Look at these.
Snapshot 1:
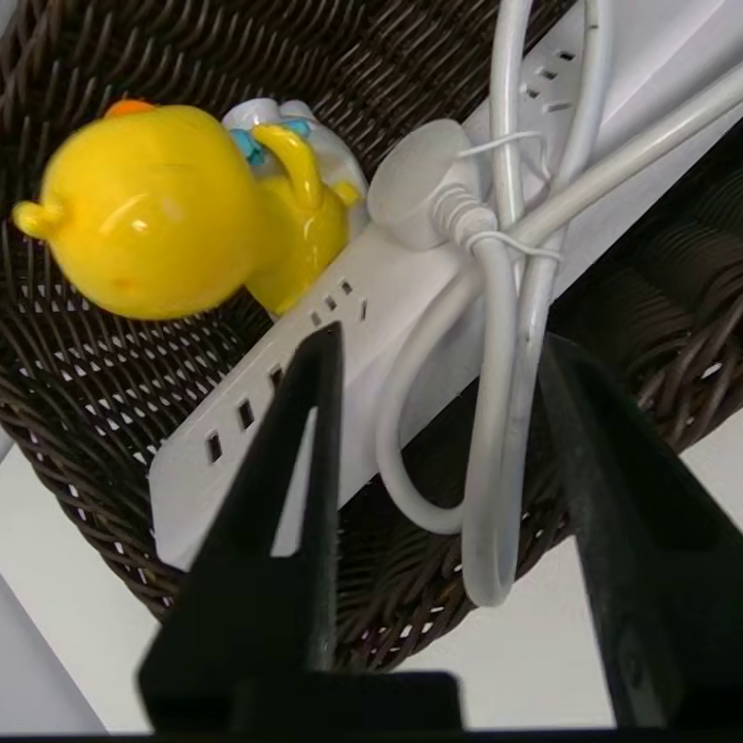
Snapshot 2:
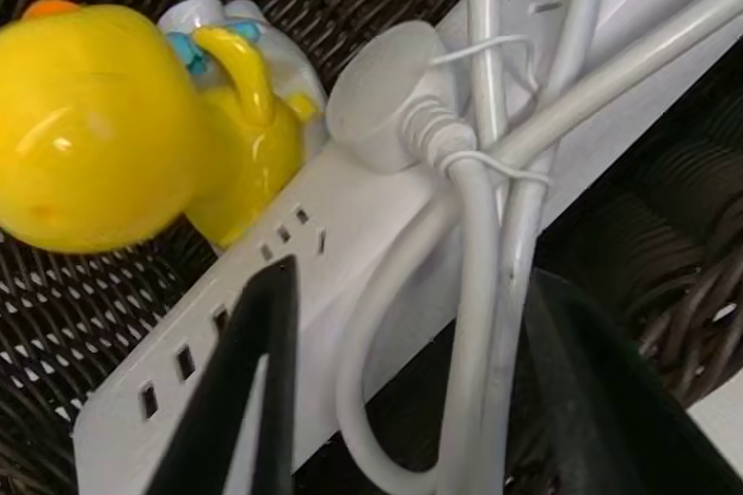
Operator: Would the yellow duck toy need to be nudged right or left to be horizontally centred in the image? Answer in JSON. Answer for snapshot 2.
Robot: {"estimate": "right"}
